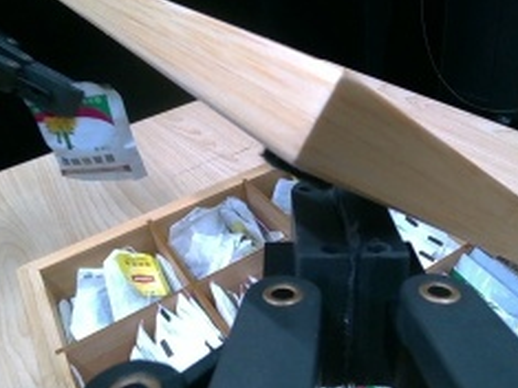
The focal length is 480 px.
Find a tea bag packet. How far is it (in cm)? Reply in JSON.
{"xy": [91, 139], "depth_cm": 35.6}
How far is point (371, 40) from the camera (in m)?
1.566
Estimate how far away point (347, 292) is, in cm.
7.8
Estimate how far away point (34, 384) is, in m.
0.297
